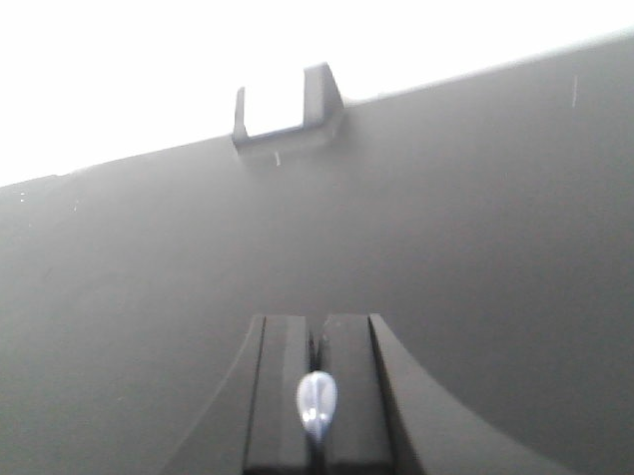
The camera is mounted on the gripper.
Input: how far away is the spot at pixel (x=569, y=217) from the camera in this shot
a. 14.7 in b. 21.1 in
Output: a
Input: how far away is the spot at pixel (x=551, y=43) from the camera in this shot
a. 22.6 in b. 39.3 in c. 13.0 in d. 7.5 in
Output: a
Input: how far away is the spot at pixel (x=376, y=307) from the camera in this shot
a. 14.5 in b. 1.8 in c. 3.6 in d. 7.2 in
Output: a
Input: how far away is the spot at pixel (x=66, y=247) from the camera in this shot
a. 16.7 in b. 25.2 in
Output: b
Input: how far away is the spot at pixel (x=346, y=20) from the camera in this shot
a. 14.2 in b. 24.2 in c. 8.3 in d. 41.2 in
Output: b
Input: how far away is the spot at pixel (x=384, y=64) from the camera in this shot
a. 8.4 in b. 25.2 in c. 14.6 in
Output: b
